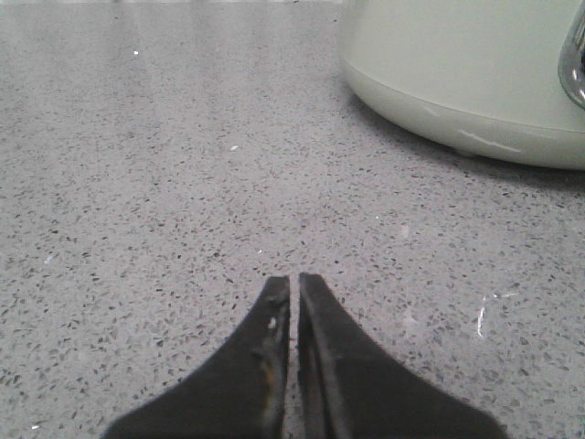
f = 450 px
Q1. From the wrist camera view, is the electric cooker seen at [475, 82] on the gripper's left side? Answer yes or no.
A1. no

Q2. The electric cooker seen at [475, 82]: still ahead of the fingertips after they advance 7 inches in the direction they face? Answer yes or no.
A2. no

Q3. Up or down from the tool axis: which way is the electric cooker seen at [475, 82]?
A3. up

